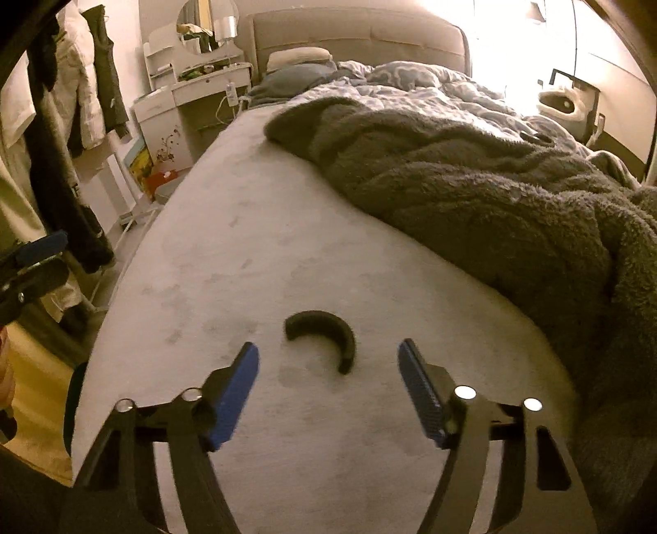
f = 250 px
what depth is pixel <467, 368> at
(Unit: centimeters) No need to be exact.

14 cm

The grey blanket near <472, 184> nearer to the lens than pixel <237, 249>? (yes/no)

yes

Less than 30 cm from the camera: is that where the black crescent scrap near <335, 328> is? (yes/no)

yes

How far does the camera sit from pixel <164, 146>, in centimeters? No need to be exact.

122 cm

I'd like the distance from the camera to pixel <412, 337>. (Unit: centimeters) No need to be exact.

16 cm

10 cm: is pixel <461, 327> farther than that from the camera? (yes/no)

yes

